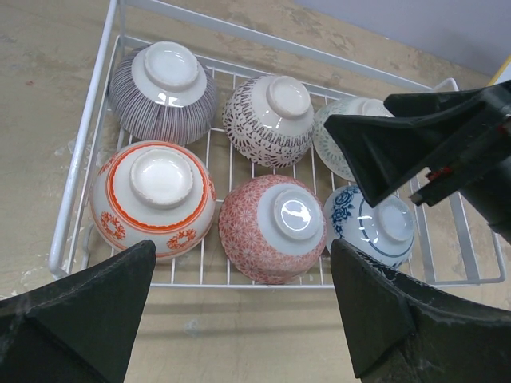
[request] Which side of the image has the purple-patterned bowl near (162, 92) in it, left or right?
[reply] left
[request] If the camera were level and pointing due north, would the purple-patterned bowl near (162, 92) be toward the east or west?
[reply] west
